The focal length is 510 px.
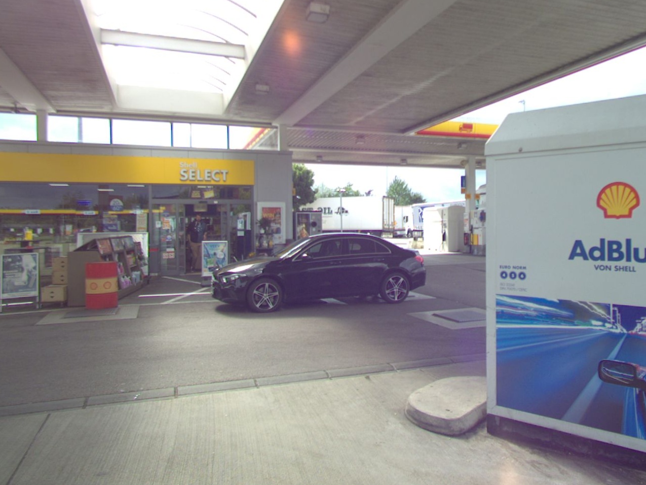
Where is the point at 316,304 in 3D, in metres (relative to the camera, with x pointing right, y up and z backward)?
(-0.11, -1.24, -10.59)

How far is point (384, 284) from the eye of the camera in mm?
10282

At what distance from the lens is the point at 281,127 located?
17418 millimetres

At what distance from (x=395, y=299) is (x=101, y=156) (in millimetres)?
10367

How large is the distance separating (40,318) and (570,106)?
942cm

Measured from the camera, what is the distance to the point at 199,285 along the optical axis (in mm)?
14348

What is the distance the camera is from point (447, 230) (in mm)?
26794

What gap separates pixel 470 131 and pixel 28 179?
15424 millimetres

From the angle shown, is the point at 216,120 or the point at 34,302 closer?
the point at 34,302

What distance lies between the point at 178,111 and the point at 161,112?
0.49 m

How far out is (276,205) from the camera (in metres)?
17.1

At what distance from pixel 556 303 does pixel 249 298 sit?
20.1 feet

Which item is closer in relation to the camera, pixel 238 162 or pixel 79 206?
pixel 238 162

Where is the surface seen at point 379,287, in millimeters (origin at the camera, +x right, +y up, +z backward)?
(1194, -904, -10437)

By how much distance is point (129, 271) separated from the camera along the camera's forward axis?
1272 cm

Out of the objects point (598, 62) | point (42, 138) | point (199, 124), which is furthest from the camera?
point (199, 124)

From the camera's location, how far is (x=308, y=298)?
9.99m

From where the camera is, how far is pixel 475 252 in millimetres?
24032

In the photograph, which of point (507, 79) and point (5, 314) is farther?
point (5, 314)

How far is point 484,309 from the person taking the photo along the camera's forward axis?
9.51 meters

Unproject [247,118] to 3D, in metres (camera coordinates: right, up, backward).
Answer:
(-2.45, 3.96, -16.67)

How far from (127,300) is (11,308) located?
218cm

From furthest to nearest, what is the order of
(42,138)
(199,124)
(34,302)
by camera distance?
(199,124) > (42,138) > (34,302)
